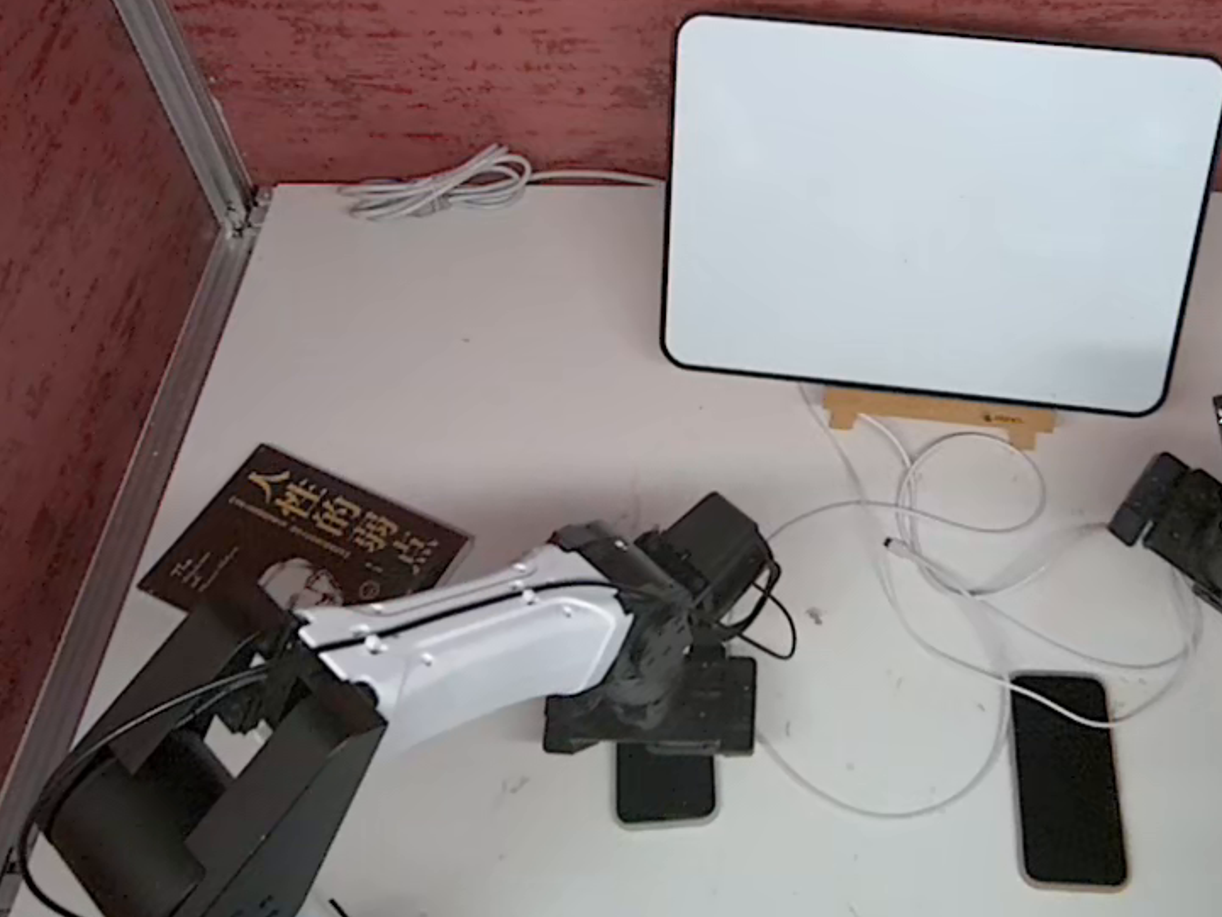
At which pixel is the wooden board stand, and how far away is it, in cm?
(1022, 422), 101.1 cm
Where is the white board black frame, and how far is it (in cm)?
(1009, 219), 96.7 cm
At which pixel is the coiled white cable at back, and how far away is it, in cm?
(377, 199), 119.5 cm
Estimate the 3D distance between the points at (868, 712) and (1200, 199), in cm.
46.0
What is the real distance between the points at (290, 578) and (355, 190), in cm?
41.7
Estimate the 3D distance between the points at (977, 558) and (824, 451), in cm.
15.7
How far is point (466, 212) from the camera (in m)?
1.213
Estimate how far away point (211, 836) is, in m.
0.448
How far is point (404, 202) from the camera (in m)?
1.188
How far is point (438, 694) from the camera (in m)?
0.511
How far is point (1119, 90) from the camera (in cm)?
91.2
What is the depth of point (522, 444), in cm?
103.7
